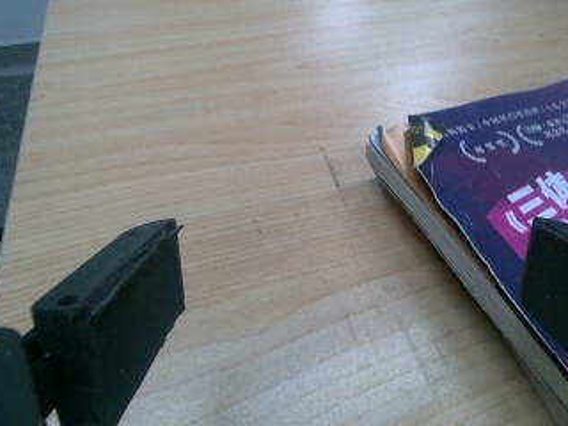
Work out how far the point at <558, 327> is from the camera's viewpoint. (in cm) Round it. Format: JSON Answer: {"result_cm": 8}
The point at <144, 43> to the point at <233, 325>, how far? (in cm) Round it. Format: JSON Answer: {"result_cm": 21}
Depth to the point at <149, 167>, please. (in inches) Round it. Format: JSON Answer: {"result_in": 8}
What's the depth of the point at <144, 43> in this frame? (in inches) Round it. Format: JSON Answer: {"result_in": 11}
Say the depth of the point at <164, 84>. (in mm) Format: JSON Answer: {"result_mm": 237}
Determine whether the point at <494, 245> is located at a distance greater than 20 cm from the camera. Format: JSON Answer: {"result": false}
